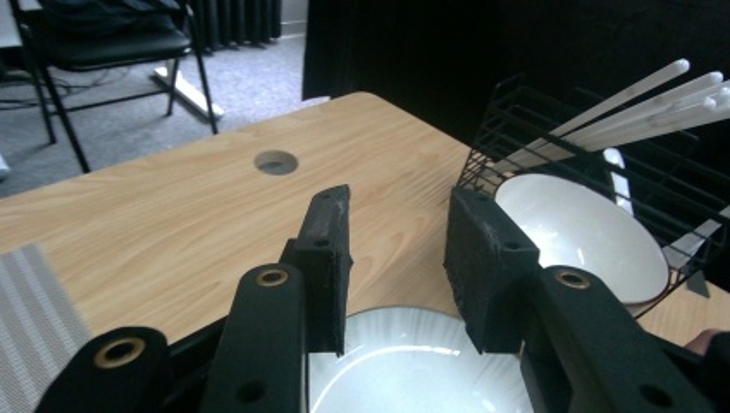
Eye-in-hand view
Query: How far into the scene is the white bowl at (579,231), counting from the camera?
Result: 288 millimetres
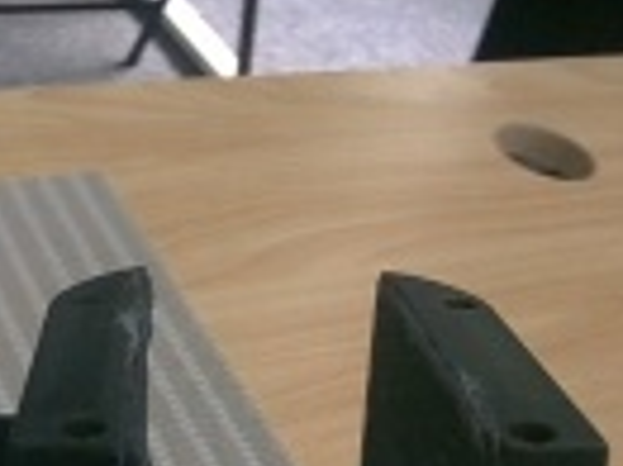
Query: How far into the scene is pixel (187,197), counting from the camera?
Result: 414 millimetres
